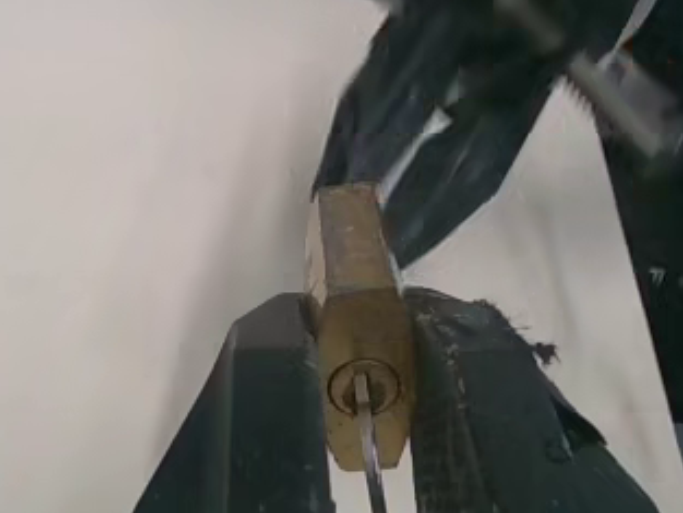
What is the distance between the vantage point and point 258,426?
71mm

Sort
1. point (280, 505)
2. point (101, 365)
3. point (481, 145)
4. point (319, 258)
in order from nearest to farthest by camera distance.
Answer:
point (280, 505) < point (319, 258) < point (481, 145) < point (101, 365)

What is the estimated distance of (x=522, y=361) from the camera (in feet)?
0.261

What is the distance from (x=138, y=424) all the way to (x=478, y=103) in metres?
0.140

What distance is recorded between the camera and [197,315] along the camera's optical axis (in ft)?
0.985

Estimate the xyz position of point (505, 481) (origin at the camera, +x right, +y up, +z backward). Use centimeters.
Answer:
(1.2, -1.7, -6.6)

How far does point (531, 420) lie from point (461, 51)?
13.9 centimetres

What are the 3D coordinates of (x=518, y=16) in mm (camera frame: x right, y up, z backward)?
(39, 53, -192)

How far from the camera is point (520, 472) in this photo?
0.067 metres

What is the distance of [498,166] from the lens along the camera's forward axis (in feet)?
0.676

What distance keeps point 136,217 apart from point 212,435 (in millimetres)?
274

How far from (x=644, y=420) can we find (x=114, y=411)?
0.631 feet

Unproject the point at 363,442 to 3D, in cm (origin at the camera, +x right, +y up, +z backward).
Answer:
(0.2, -2.0, -9.4)

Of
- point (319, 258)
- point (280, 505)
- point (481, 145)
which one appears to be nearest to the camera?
point (280, 505)

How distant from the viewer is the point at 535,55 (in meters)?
0.198

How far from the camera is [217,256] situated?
32.8cm

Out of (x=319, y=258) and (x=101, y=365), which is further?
(x=101, y=365)

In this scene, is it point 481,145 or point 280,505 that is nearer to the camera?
point 280,505

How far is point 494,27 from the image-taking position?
19.5 cm

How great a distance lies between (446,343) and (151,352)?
21.4 centimetres

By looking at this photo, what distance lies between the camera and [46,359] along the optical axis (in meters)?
0.269

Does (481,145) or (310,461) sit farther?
(481,145)

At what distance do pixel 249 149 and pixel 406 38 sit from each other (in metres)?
0.199
